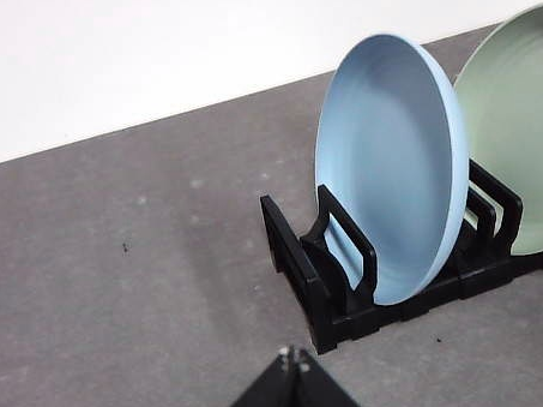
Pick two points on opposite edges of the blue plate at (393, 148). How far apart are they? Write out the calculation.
Physical size ≈ 18.9 cm
Opposite edges: (391, 35), (391, 304)
Size in pixels = 304 − 35 = 269 px
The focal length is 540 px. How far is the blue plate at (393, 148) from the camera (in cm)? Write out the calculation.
Depth = focal length × physical size ÷ size in pixels = 540 × 18.9 ÷ 269 = 37.9 cm
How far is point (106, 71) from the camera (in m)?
0.70
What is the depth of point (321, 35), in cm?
76.2
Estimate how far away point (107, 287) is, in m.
0.51
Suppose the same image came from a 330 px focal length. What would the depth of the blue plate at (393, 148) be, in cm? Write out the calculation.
Depth = focal length × physical size ÷ size in pixels = 330 × 18.9 ÷ 269 = 23.2 cm
